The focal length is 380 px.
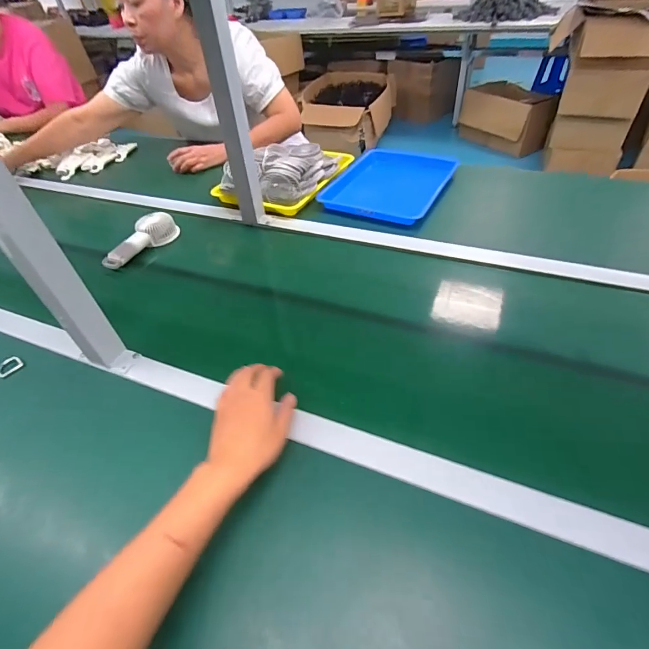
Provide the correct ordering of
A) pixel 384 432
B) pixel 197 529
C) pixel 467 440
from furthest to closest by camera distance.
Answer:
pixel 384 432, pixel 467 440, pixel 197 529

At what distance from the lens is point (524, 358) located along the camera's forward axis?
0.56m

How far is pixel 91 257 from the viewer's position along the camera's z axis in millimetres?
840

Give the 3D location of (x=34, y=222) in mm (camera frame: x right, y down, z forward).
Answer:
(-333, -117, 437)

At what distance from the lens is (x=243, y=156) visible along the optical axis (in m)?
0.75

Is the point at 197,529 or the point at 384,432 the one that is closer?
the point at 197,529

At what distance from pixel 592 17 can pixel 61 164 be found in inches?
87.90

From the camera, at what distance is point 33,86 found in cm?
143.3

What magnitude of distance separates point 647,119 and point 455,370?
233.5 cm

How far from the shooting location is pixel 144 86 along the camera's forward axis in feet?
3.71

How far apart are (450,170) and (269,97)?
581mm

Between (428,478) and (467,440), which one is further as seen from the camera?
(467,440)

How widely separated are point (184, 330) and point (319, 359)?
1.420 feet

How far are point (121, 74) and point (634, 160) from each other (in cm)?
243.9

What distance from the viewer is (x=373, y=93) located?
2546 millimetres

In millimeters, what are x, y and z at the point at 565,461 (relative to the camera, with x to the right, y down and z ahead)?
(312, 177, 493)

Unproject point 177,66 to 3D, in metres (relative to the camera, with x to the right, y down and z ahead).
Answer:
(-0.431, -0.757, 1.117)

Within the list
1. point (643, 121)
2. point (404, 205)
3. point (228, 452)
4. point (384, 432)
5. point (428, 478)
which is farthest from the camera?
point (643, 121)

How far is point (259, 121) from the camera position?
1.16 m

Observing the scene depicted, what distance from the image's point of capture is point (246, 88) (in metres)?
1.08

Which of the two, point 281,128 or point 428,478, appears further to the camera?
point 281,128

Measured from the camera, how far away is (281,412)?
1.492 ft

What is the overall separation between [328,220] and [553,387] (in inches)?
23.03
